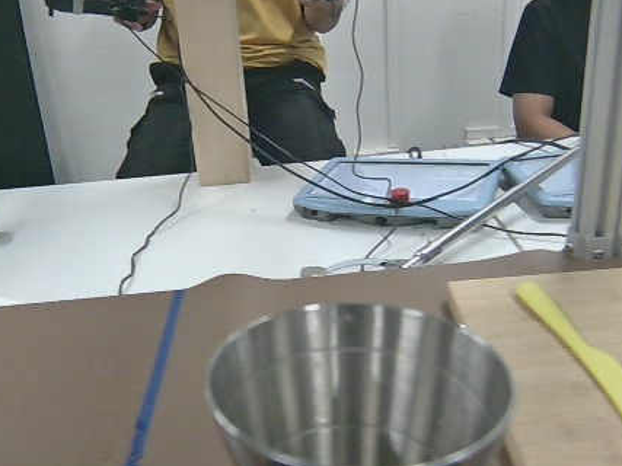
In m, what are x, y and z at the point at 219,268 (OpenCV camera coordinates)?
(-0.108, 0.042, 0.794)

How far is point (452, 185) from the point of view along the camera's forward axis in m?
0.914

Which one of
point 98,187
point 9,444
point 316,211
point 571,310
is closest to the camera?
point 9,444

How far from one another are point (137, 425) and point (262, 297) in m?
0.149

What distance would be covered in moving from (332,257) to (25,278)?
36.7 cm

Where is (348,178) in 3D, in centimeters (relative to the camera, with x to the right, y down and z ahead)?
(5.4, -7.8, 97.0)

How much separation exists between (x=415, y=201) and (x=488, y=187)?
10.2cm

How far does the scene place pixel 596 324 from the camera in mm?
450

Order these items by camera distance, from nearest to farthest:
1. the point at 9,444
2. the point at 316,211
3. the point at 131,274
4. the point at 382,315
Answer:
the point at 382,315, the point at 9,444, the point at 131,274, the point at 316,211

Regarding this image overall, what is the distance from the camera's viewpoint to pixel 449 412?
0.131 metres

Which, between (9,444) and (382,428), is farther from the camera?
(9,444)

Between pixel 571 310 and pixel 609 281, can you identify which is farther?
pixel 609 281

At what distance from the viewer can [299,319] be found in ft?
0.448

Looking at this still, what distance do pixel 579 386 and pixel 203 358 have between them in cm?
24.1

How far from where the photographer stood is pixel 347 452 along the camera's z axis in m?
0.143

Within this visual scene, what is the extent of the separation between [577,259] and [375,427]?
1.583 feet

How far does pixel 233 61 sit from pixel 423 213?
13.39 inches

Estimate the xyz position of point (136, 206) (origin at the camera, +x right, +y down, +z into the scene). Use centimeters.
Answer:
(-24.4, -3.8, 94.1)

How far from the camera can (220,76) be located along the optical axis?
94.7 cm

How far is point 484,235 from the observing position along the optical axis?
31.98 inches

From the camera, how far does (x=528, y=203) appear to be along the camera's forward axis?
861 millimetres

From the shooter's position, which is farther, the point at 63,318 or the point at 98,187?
the point at 98,187

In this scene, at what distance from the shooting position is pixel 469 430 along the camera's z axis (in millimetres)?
125
